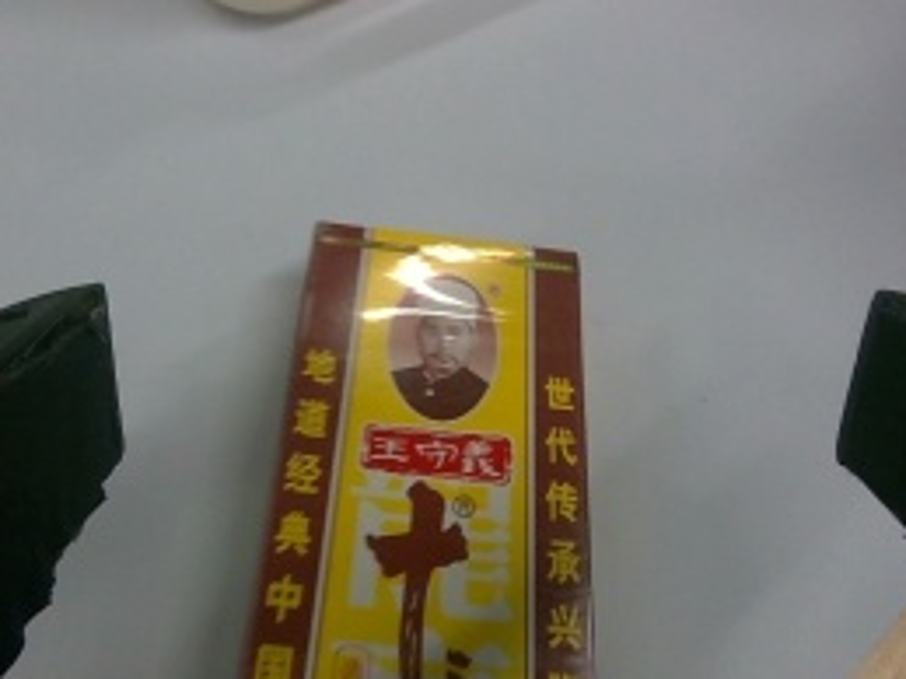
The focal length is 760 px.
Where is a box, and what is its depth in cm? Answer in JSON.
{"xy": [421, 593], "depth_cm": 12.9}
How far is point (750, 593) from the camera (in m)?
0.16
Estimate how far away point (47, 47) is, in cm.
21.9
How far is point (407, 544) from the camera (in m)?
0.13
